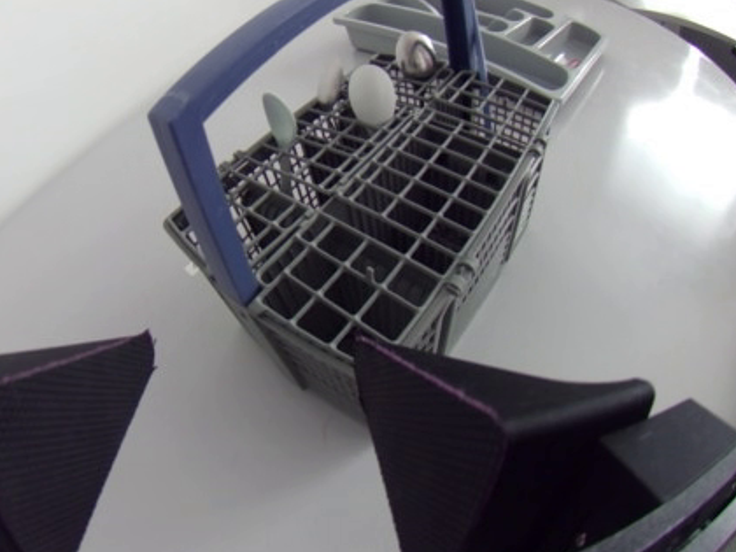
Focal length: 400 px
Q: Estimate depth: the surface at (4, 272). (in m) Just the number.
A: 0.358
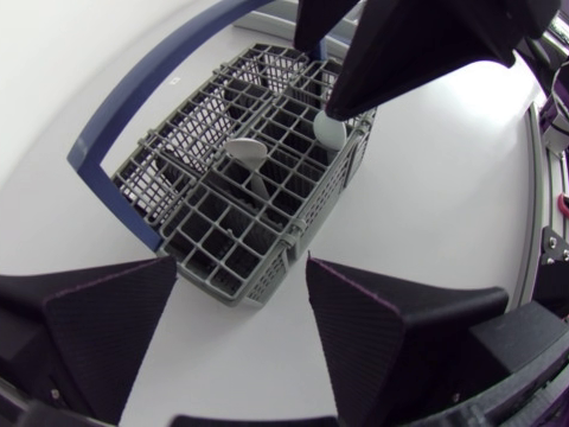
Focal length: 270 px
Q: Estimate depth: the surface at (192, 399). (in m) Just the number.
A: 0.221
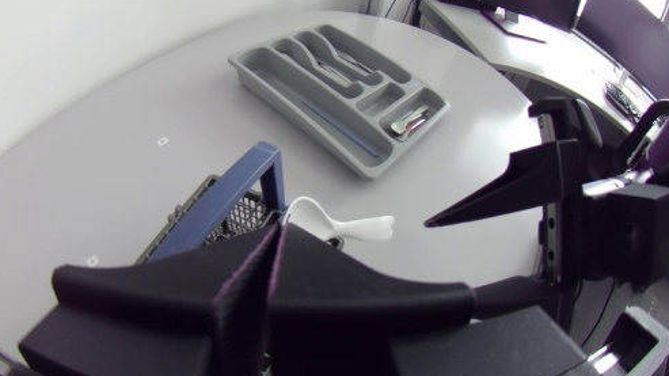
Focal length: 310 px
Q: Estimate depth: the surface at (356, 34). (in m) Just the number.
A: 0.769
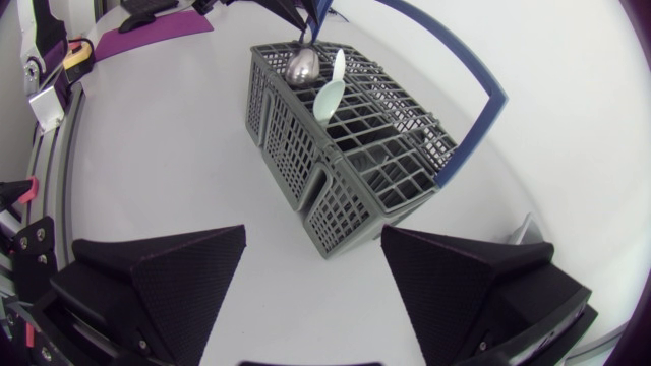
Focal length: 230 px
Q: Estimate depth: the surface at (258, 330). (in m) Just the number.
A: 0.169
